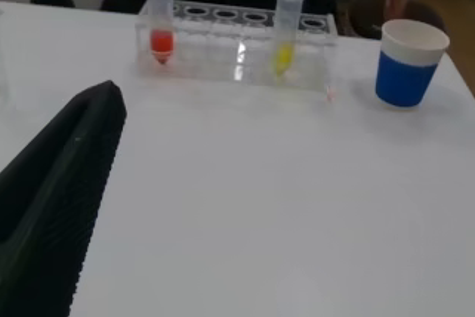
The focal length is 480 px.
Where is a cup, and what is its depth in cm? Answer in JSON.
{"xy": [416, 42], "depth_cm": 57.9}
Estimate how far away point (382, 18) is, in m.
1.451
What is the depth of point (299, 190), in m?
0.458
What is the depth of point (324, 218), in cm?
43.3
